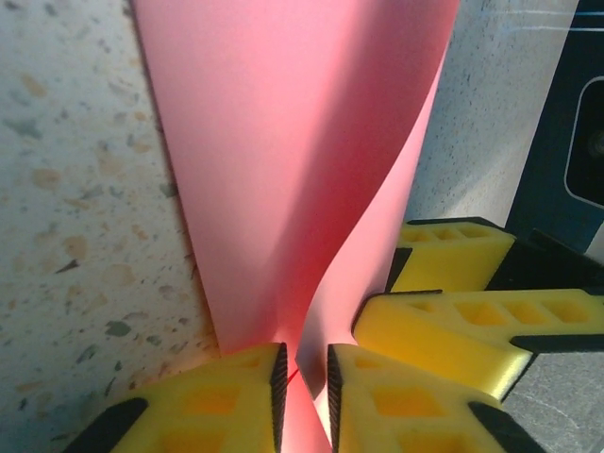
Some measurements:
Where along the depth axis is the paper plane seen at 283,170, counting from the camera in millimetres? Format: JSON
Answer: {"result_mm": 80}
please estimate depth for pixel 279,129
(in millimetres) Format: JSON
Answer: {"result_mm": 77}
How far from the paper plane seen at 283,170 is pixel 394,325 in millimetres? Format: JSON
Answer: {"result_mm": 51}
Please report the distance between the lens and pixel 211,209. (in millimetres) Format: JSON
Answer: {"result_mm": 70}
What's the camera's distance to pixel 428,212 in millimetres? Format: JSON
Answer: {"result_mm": 201}
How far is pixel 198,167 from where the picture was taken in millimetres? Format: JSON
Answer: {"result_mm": 65}
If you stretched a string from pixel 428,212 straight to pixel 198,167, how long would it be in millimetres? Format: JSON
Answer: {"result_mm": 161}
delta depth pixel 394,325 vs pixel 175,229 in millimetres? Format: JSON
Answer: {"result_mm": 29}
